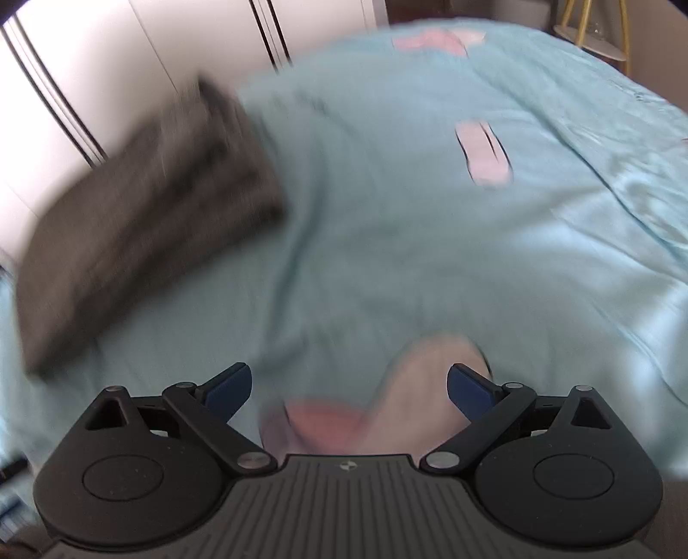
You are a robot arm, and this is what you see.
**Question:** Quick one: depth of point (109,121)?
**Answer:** 83.6 cm

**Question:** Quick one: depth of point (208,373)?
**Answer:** 20.7 cm

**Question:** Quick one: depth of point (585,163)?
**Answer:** 23.4 cm

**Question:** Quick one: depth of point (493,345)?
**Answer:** 18.2 cm

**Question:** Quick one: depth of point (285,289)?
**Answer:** 22.8 cm

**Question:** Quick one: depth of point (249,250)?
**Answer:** 25.0 cm

